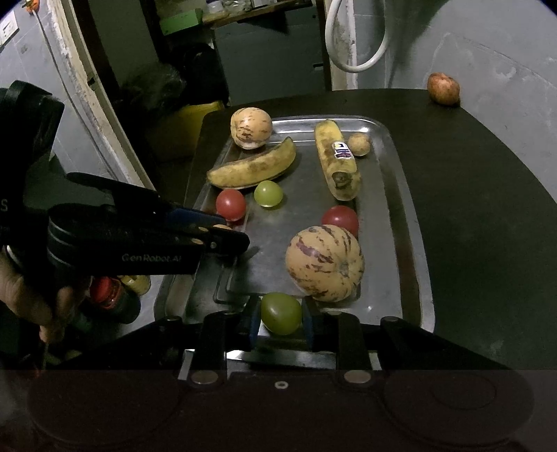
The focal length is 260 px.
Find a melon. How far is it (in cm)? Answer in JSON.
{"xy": [324, 263], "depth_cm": 15.2}
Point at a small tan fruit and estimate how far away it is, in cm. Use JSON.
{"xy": [359, 143], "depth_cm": 26.2}
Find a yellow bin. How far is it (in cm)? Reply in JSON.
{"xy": [185, 122], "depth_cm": 144.6}
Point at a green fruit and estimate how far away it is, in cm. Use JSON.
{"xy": [280, 313], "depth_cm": 13.9}
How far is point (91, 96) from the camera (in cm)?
51.4
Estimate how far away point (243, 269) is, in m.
0.21
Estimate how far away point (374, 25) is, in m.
0.48
